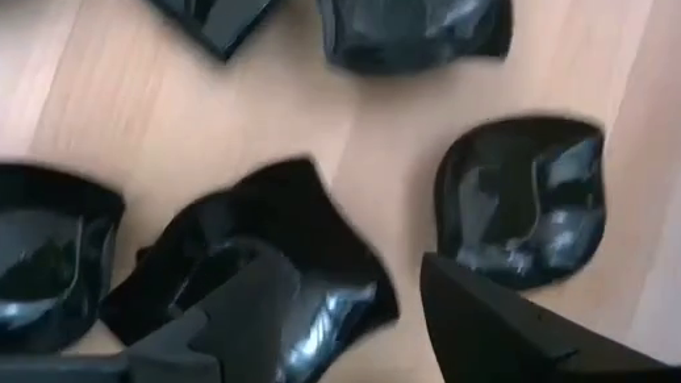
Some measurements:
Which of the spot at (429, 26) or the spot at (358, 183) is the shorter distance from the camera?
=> The spot at (429, 26).
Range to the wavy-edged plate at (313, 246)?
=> ~18.8 centimetres.
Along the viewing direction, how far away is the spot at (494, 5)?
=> ~19.8 centimetres.
